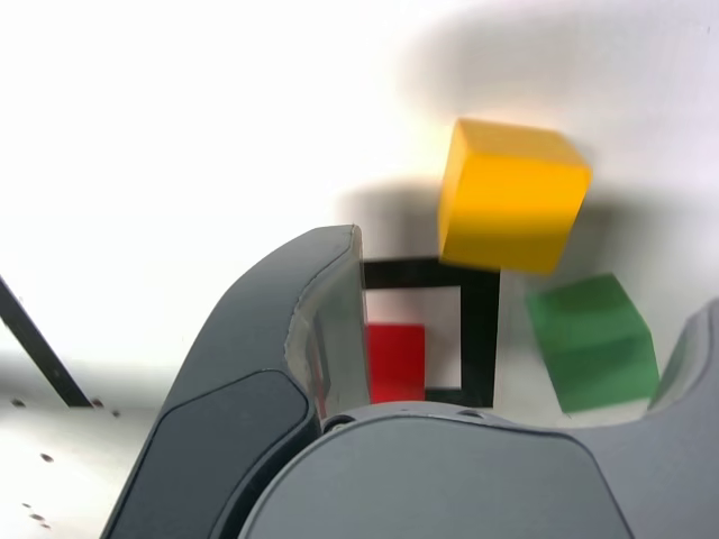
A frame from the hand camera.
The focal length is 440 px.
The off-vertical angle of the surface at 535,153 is 0 deg.
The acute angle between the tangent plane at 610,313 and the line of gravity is 0 deg.
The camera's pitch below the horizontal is 56 deg.
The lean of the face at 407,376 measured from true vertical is 42 deg.
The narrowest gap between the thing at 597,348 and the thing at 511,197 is 1.6 inches.
